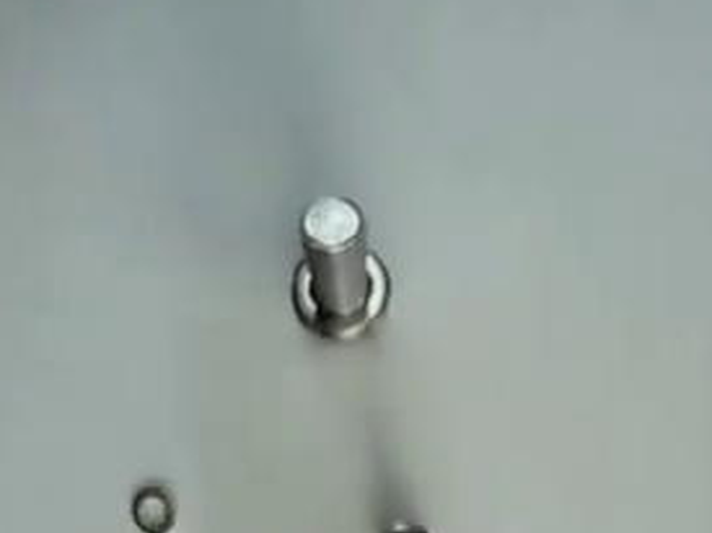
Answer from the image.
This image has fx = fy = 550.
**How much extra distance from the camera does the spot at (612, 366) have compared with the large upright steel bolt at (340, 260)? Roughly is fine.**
Roughly 4 cm farther from the camera.

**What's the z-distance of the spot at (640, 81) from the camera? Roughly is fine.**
27 cm from the camera.

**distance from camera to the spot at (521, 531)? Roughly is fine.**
18 cm from the camera.

